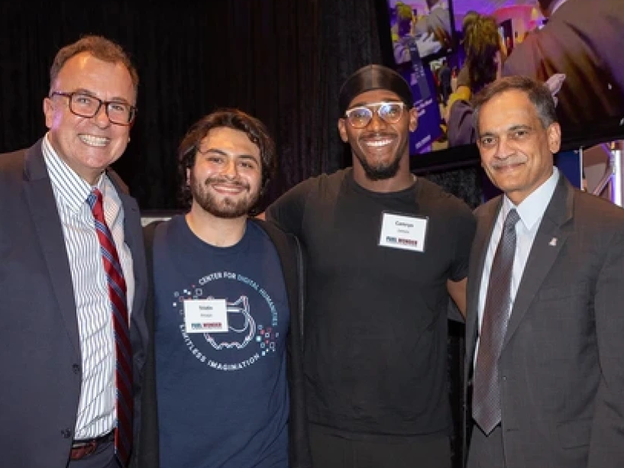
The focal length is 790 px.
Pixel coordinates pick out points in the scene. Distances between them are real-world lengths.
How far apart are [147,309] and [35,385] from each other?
0.42 metres

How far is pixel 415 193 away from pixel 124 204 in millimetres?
1035

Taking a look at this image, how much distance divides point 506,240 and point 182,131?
5.78 metres

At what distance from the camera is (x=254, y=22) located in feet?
22.6

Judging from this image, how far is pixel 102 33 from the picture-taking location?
722cm

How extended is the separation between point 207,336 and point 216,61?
5.82m

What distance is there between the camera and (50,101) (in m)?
2.23

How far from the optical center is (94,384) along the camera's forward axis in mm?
2071

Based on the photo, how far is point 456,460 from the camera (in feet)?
13.8

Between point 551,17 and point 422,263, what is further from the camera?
point 551,17

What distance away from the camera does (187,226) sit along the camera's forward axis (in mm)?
2455

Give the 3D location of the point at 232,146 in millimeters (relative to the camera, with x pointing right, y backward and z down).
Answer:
(-245, -2442, -267)

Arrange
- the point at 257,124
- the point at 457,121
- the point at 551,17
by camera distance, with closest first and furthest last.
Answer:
the point at 257,124 → the point at 551,17 → the point at 457,121

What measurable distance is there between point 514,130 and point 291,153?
13.0 ft

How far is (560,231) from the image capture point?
7.49ft

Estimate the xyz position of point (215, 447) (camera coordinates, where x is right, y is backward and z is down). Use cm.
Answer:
(-28, -226, 62)

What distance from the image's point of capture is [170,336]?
2.28 m

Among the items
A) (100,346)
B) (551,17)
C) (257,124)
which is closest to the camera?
(100,346)

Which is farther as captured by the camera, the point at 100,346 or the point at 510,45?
the point at 510,45

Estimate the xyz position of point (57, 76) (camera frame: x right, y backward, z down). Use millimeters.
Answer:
(-714, -2221, -441)

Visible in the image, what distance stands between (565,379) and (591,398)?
0.10 meters

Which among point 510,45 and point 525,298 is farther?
point 510,45

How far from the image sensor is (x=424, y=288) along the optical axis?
2690 millimetres
